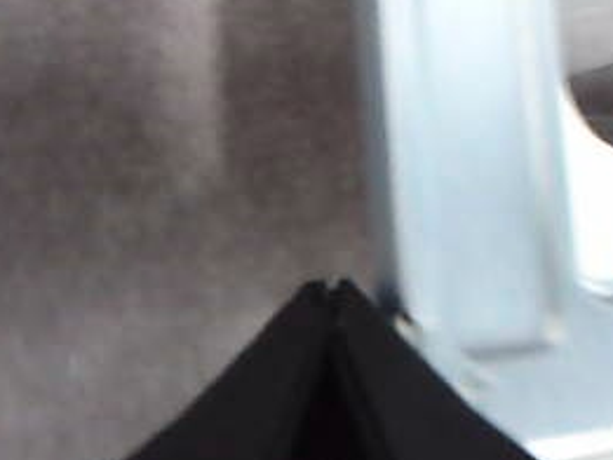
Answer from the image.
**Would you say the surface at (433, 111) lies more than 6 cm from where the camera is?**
Yes

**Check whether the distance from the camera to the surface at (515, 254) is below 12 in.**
Yes

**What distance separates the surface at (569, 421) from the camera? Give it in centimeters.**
13.8 cm

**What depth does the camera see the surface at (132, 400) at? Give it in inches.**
6.4 in

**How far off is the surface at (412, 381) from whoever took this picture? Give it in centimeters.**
10.4 cm

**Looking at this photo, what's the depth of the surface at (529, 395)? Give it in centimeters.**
13.5 cm

